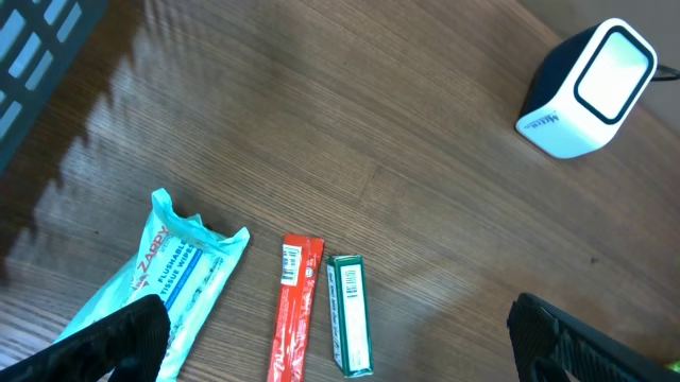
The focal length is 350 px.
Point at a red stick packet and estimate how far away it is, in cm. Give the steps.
Position in the image: (303, 248)
Endpoints: (277, 307), (311, 311)
Size in pixels = sqrt((311 - 277)^2 + (311 - 307)^2) = 34 px
Actual size ≈ 2.8 cm
Depth = focal length * actual size / size in pixels = 350 * 2.8 / 34 = 28.8 cm
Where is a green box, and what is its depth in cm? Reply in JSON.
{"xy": [353, 350], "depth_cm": 27.3}
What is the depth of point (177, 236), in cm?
24.2
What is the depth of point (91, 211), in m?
0.254
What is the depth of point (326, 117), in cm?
32.5
